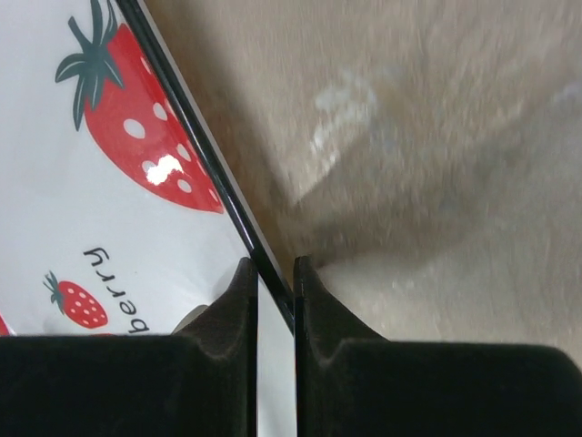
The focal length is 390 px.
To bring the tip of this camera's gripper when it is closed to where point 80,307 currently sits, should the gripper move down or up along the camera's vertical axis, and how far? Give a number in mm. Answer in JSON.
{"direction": "down", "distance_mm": 29}

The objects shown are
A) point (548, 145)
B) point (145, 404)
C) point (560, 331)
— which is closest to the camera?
point (145, 404)

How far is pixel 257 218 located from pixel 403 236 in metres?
0.05

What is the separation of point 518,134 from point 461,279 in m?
0.05

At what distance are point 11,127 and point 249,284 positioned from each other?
5.37 inches

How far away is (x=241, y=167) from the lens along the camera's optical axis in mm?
141

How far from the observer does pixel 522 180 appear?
11.0 centimetres

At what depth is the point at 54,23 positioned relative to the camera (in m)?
0.14

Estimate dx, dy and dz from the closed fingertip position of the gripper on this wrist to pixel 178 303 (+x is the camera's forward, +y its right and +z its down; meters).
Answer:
(0.025, -0.046, 0.020)

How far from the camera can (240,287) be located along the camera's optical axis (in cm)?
10.9

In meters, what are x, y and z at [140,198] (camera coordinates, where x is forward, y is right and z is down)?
(0.158, -0.061, -0.008)

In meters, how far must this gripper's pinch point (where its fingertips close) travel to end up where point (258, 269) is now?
0.02

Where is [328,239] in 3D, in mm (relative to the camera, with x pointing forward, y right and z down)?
(141, 13, 8)

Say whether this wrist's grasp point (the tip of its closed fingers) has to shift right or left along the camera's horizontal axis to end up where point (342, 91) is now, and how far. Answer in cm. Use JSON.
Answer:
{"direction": "right", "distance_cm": 2.0}

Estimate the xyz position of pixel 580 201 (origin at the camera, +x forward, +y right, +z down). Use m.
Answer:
(0.107, 0.079, -0.005)

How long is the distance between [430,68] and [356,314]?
0.09 m

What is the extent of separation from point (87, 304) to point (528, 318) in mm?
195

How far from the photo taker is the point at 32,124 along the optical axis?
163mm

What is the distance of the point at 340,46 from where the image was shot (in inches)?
4.44

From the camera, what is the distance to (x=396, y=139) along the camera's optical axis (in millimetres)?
118

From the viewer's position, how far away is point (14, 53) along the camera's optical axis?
0.15m

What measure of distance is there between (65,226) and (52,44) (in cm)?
7.9

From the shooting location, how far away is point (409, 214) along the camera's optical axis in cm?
12.6

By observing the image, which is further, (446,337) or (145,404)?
(446,337)

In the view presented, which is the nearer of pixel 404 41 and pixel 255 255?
pixel 404 41

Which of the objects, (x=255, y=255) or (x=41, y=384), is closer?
(x=41, y=384)

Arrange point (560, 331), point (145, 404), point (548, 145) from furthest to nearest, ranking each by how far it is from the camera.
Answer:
point (560, 331) → point (548, 145) → point (145, 404)
